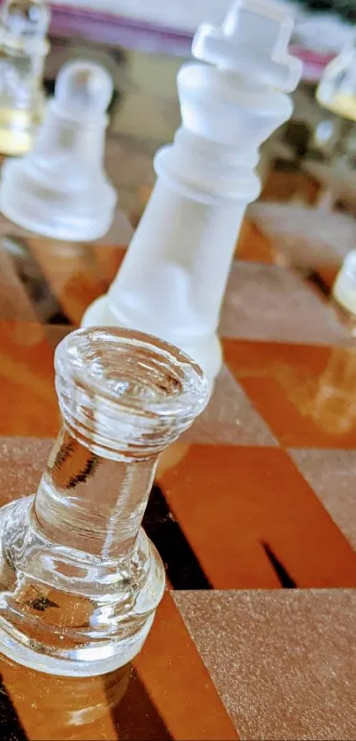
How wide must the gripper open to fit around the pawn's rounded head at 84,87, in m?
0.013 m

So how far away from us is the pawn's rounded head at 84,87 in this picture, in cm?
28.9 cm

